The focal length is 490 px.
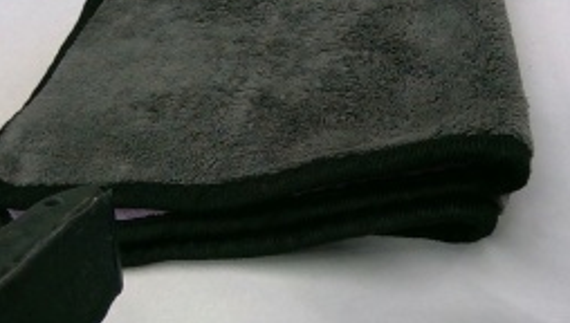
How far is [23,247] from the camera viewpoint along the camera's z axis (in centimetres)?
6.9

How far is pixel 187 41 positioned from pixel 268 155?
89 millimetres

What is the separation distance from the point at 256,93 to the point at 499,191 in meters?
0.092

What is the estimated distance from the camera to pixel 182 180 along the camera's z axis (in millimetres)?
164

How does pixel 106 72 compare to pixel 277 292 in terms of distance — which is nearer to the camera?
pixel 277 292

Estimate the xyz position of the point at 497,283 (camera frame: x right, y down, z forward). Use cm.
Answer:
(5.9, 3.4, 13.2)

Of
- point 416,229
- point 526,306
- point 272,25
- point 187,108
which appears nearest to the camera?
point 526,306

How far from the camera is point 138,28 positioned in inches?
9.40

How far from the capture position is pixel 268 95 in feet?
0.586

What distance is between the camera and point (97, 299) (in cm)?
8.2

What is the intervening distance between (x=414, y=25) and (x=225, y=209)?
9.8cm

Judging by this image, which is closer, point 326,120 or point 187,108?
point 326,120

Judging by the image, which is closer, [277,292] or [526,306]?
[526,306]

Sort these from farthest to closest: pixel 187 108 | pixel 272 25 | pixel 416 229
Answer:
1. pixel 272 25
2. pixel 187 108
3. pixel 416 229

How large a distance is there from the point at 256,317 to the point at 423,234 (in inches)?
2.22

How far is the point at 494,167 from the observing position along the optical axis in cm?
13.0

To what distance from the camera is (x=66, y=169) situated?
183 mm

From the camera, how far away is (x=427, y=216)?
135 millimetres

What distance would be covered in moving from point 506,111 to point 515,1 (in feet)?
0.330

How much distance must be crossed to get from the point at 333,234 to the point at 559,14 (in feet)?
0.446

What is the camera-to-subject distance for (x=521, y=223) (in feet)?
0.463

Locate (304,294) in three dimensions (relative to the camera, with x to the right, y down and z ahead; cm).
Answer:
(0.6, 4.1, 14.8)

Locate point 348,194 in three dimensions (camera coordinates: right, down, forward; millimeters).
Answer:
(19, 10, 144)
